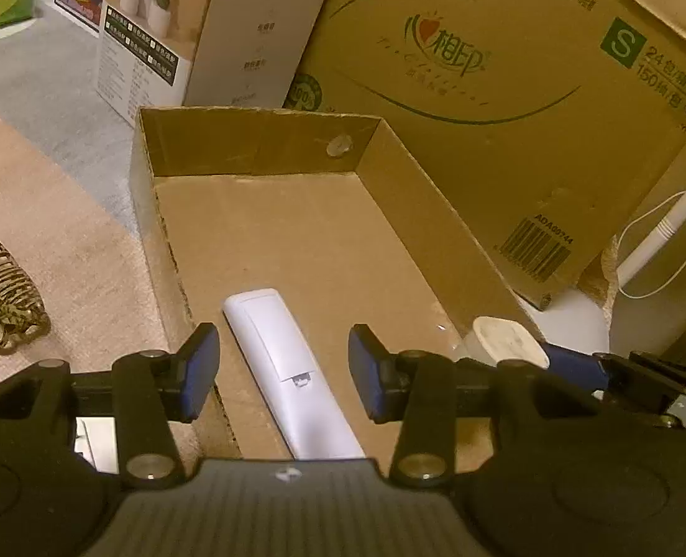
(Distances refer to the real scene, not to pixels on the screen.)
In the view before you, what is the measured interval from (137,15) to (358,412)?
324 millimetres

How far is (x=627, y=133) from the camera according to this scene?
293 mm

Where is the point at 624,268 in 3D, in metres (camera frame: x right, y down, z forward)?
(0.561, -0.002, 0.799)

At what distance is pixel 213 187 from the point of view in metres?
0.341

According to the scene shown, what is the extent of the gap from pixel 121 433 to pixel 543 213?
14.54 inches

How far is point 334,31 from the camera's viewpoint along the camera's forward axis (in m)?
0.360

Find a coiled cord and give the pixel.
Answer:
(2, 281)

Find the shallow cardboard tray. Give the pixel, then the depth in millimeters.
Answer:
(399, 176), 379 millimeters

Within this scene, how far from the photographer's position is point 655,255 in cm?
74.3

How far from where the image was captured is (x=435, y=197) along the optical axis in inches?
13.77

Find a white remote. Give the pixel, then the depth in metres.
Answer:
(288,368), 0.256 metres

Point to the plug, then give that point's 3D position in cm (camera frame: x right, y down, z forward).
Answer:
(508, 343), at (8.2, 3.3, 21.7)

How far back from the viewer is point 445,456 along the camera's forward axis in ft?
0.223

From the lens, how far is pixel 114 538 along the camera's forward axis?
0.150 ft

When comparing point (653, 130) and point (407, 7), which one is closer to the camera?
point (653, 130)

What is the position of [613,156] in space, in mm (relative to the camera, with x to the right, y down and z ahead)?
(214, -86, 308)

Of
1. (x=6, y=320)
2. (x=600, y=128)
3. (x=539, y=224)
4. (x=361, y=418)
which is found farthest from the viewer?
(x=539, y=224)

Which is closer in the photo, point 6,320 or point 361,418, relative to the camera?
point 6,320

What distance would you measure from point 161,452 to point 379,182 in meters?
0.360

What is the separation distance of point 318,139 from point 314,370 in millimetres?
200

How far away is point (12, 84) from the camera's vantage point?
1.044 ft
